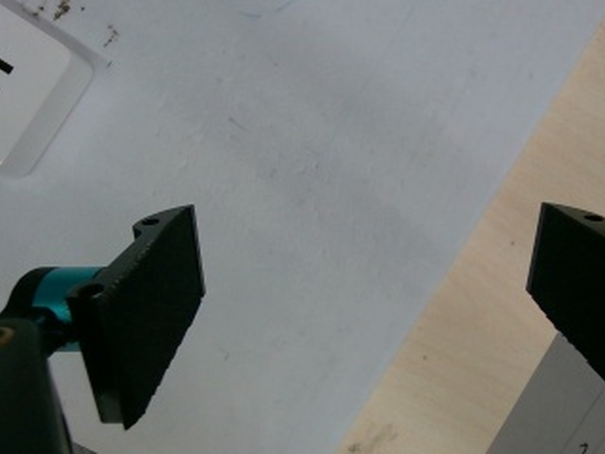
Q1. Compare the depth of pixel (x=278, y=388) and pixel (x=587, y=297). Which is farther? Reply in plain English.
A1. When pixel (x=278, y=388) and pixel (x=587, y=297) are compared by camera distance, the farther is pixel (x=278, y=388).

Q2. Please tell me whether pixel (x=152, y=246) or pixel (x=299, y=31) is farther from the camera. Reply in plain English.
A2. Comparing how far pixel (x=152, y=246) and pixel (x=299, y=31) are from the camera, the farther is pixel (x=299, y=31).

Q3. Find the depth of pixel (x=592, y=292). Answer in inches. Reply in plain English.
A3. In this image, the depth of pixel (x=592, y=292) is roughly 3.3 inches.

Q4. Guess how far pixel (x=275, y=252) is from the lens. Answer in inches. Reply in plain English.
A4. The estimated depth of pixel (x=275, y=252) from the camera is 11.0 inches.

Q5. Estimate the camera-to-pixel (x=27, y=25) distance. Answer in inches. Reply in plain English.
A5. The distance from the camera to pixel (x=27, y=25) is 9.3 inches.

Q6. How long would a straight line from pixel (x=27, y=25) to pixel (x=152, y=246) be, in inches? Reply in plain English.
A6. Going straight from pixel (x=27, y=25) to pixel (x=152, y=246) covers 9.0 inches.

